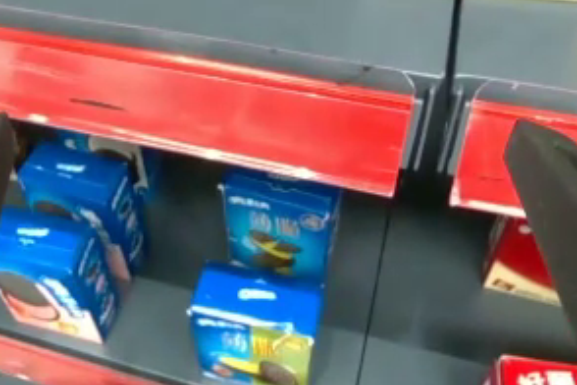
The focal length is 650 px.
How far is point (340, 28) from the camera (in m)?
0.266
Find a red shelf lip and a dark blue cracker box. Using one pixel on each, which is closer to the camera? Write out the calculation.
Red shelf lip: at (297, 126), depth ≈ 25.9 cm
Dark blue cracker box: at (254, 313), depth ≈ 48.6 cm
Depths: 25.9 < 48.6
Closer to the camera: red shelf lip
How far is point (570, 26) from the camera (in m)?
0.254
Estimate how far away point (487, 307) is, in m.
0.600
